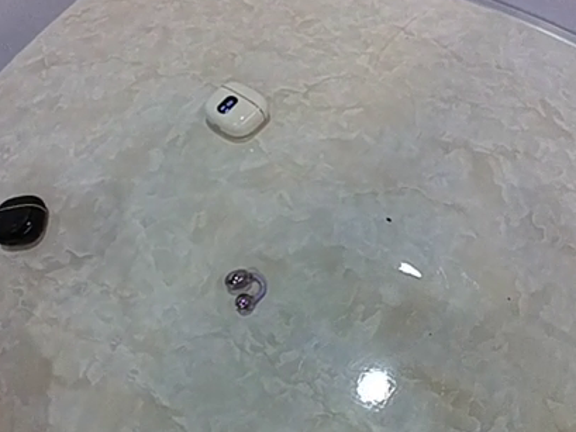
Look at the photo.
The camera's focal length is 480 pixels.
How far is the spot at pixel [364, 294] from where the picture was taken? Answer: roughly 32.1 centimetres
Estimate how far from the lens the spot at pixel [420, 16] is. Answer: roughly 45.7 centimetres
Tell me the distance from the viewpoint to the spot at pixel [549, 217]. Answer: roughly 33.0 centimetres
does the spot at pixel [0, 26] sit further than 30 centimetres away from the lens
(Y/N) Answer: Y
